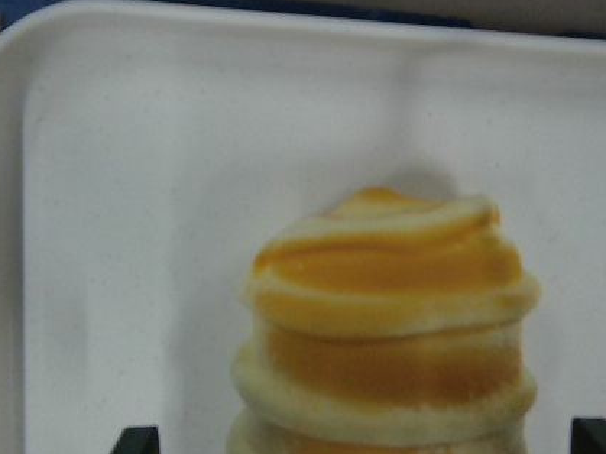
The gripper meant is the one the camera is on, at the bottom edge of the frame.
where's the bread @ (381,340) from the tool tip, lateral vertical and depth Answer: Right by 2mm, up by 32mm, back by 27mm
